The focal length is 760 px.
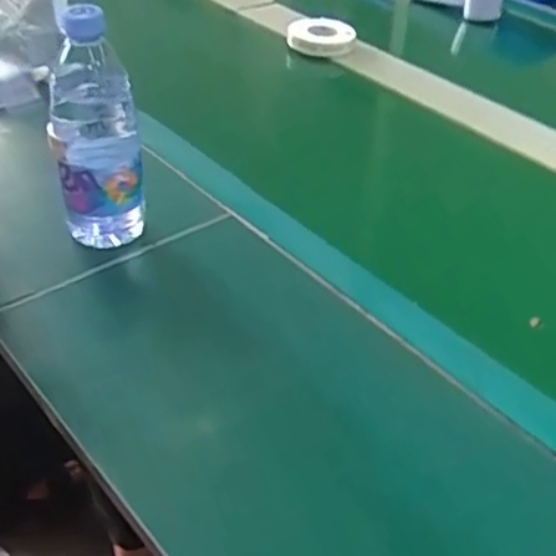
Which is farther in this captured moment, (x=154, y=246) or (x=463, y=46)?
(x=463, y=46)

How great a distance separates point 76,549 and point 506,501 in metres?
0.802

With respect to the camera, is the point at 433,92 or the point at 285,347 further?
the point at 433,92

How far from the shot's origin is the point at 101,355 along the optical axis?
0.610m

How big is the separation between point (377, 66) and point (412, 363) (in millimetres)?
568

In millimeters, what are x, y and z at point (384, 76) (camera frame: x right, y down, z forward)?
(144, -272, 1051)

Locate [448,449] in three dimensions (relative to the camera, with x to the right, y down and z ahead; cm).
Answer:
(14.4, 14.5, 64.3)

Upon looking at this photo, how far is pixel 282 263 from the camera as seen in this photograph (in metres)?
0.652

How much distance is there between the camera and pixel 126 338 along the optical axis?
62.0cm

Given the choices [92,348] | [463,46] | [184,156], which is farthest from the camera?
[463,46]

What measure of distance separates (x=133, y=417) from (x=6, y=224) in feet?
0.759

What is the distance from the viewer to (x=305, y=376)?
0.629 metres

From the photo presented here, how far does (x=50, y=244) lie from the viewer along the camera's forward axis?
657 millimetres

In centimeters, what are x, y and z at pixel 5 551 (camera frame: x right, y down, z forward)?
(-43.5, 43.7, 117.3)

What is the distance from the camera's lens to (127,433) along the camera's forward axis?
62.0 cm

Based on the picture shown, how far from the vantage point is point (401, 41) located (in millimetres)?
1428

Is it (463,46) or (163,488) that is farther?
(463,46)

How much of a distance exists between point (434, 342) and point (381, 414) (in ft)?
0.247

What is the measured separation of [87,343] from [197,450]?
0.432 feet

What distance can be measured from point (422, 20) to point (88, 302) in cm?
93.2

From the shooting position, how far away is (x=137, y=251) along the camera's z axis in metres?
0.673

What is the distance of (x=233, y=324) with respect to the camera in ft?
2.068

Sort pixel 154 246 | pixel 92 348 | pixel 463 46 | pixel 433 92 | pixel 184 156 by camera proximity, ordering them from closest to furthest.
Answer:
pixel 92 348 < pixel 154 246 < pixel 184 156 < pixel 433 92 < pixel 463 46
